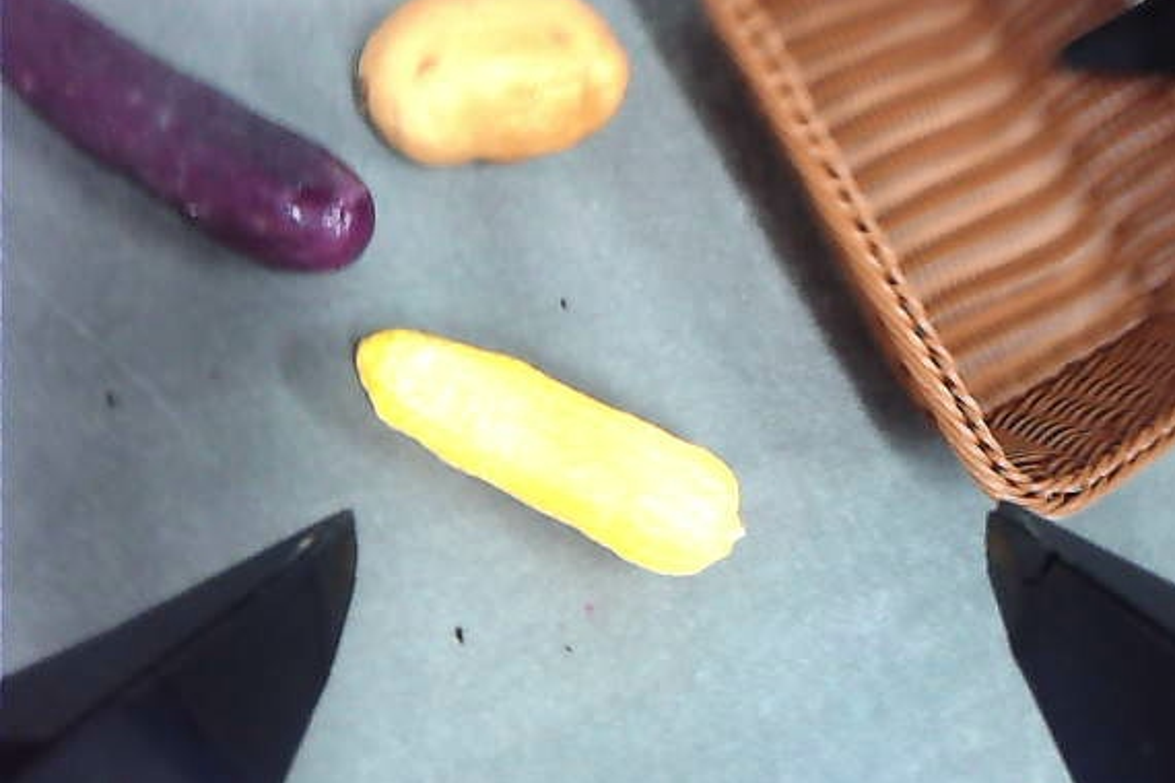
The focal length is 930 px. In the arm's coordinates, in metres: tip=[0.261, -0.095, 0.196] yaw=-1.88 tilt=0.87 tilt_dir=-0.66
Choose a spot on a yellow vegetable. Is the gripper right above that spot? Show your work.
Yellow vegetable: at (644, 491)
Going straight down, the gripper lands at: (454, 677)
Error right in the picture: about 0.047 m
Error up in the picture: about 0.052 m
Picture right, in the arm's axes = (cos(yaw), sin(yaw)) = (cos(-1.88), sin(-1.88)) = (-0.304, -0.953)
Picture up, in the arm's axes = (-sin(yaw), cos(yaw)) = (0.953, -0.304)
Move = error right * picture right + error up * picture up = 0.047 * (-0.304, -0.953) + 0.052 * (0.953, -0.304) = (0.035, -0.061) m
Target = tip + move = (0.261, -0.095) + (0.035, -0.061) = (0.296, -0.156) m
Length of the move = sqrt(0.035^2 + (-0.061)^2) = 0.070 m
Lined up (within 0.02 m)? 0.070 >= 0.02, so no
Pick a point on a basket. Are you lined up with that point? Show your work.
Basket: at (1075, 279)
Going straight down, the gripper lands at: (454, 677)
Error right in the picture: about 0.268 m
Error up in the picture: about 0.184 m
Picture right, in the arm's axes = (cos(yaw), sin(yaw)) = (cos(-1.88), sin(-1.88)) = (-0.304, -0.953)
Picture up, in the arm's axes = (-sin(yaw), cos(yaw)) = (0.953, -0.304)
Move = error right * picture right + error up * picture up = 0.268 * (-0.304, -0.953) + 0.184 * (0.953, -0.304) = (0.094, -0.311) m
Target = tip + move = (0.261, -0.095) + (0.094, -0.311) = (0.355, -0.406) m
Length of the move = sqrt(0.094^2 + (-0.311)^2) = 0.325 m
Lined up (within 0.02 m)? 0.325 >= 0.02, so no
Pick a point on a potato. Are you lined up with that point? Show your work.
Potato: at (487, 69)
Going straight down, the gripper lands at: (454, 677)
Error right in the picture: about -0.017 m (as if seen from straight overhead; perspective puts the point's pixel right of the landing spot)
Error up in the picture: about 0.184 m
Picture right, in the arm's axes = (cos(yaw), sin(yaw)) = (cos(-1.88), sin(-1.88)) = (-0.304, -0.953)
Picture up, in the arm's axes = (-sin(yaw), cos(yaw)) = (0.953, -0.304)
Move = error right * picture right + error up * picture up = -0.017 * (-0.304, -0.953) + 0.184 * (0.953, -0.304) = (0.181, -0.040) m
Target = tip + move = (0.261, -0.095) + (0.181, -0.040) = (0.442, -0.135) m
Length of the move = sqrt(0.181^2 + (-0.040)^2) = 0.185 m
Lined up (within 0.02 m)? 0.185 >= 0.02, so no
